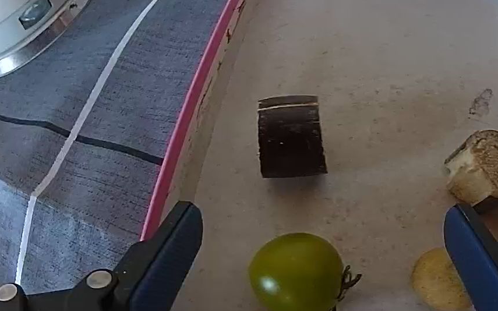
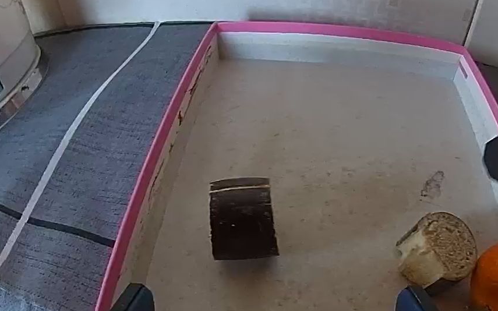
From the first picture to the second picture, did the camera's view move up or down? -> up
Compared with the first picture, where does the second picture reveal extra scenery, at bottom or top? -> top
